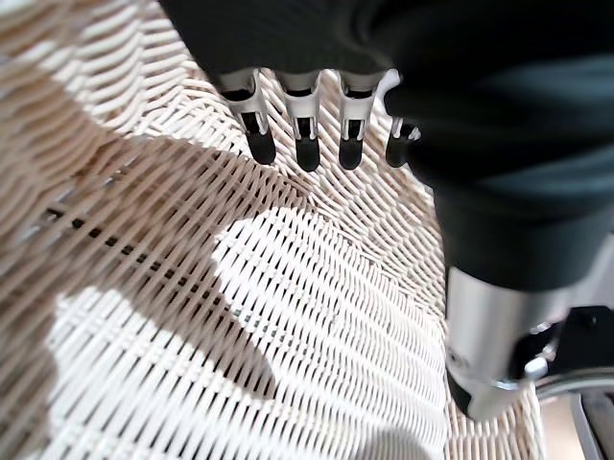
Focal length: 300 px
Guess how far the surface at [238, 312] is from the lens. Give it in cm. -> Maybe 14.0cm.
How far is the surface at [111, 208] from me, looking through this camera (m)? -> Around 0.115m.
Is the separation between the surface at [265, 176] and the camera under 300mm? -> Yes.
